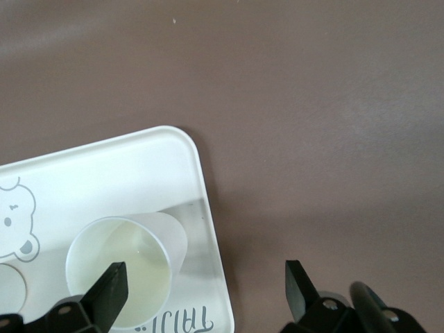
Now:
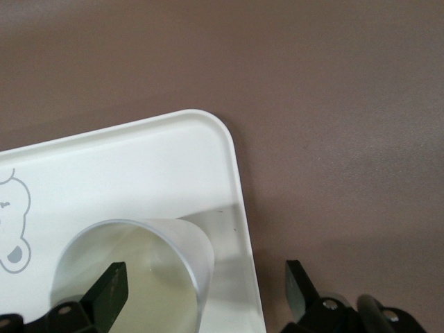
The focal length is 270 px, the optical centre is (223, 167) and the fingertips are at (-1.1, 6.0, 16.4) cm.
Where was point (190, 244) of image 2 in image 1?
[167, 232]
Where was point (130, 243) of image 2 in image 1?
[121, 231]
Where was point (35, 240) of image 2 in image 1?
[42, 234]
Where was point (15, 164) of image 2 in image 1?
[20, 173]
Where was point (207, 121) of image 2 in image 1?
[176, 134]
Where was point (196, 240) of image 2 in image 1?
[172, 228]
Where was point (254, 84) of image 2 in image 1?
[213, 103]
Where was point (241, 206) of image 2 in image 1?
[206, 200]
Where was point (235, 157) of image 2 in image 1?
[199, 163]
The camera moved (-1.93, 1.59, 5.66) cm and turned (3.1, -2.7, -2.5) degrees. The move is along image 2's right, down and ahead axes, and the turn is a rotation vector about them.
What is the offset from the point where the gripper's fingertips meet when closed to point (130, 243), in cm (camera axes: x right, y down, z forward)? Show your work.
Match in image 1: (121, 231)
Lens distortion: small
With the camera's turn undone = (121, 231) rotated by (-3.1, 2.7, 2.5) degrees = (131, 241)
Parallax in y = 241 − 243 = -2 px, too small to triangulate
Depth by eye ≈ 19.1 cm
Right of the camera = (x − centre x) × depth ÷ focal length = (130 − 223) × 19.1 ÷ 270 = -6.6 cm
Down from the camera = (y − centre y) × depth ÷ focal length = (243 − 167) × 19.1 ÷ 270 = 5.4 cm
Offset = (right, down, depth) − fingertips = (-6.6, 5.4, 19.1) − (-1.1, 6.0, 16.4) = (-5.5, -0.6, 2.7) cm
Would closing now pinch that exact spot? no
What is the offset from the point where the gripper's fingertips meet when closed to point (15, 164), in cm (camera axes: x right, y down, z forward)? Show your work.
Match in image 1: (20, 173)
Lens distortion: small, but the point shifts too little to triangulate reliably
Depth by eye ≈ 23.5 cm
Right of the camera ≈ -18.4 cm
Down from the camera ≈ -0.3 cm
Offset = (right, down, depth) − fingertips = (-18.4, -0.3, 23.5) − (-1.1, 6.0, 16.4) = (-17.3, -6.3, 7.1) cm
Would closing now pinch that exact spot? no
